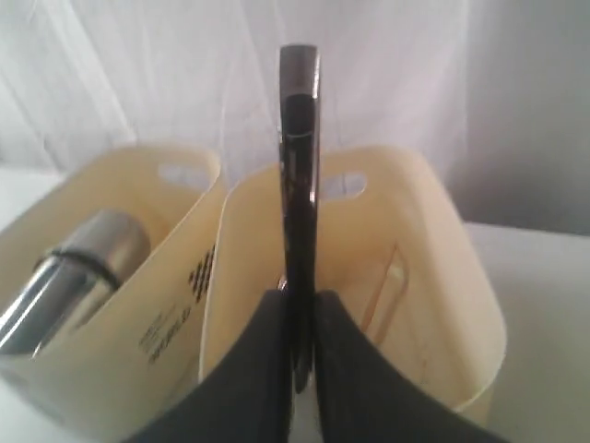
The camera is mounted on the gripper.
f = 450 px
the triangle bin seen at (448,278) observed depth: 36.0 centimetres
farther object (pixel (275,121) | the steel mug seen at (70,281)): Pixel (275,121)
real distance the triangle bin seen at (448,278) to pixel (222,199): 21.2 centimetres
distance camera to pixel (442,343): 39.0 centimetres
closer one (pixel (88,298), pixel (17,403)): Pixel (88,298)
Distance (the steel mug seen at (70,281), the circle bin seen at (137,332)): 7.1 centimetres
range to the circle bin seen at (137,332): 37.4 centimetres
